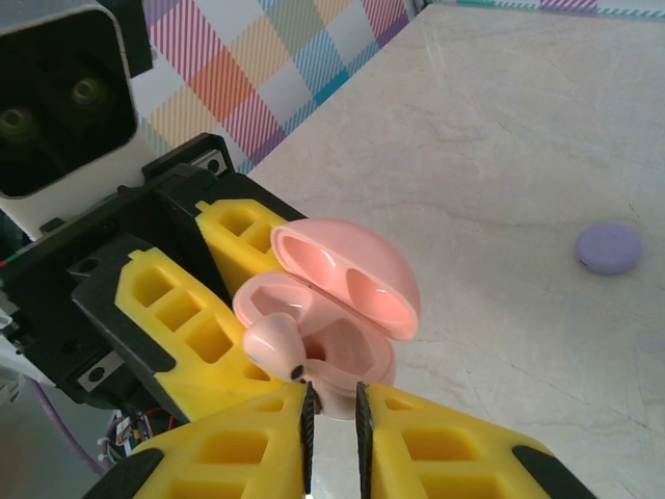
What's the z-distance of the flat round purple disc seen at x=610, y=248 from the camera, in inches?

14.2 in

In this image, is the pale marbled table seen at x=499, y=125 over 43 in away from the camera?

no

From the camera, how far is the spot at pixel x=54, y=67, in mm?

92 mm

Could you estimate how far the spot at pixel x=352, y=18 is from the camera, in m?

0.761 m

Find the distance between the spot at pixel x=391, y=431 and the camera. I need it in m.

0.067 m

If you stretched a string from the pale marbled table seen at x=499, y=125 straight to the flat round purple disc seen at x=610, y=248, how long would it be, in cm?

22.7 cm

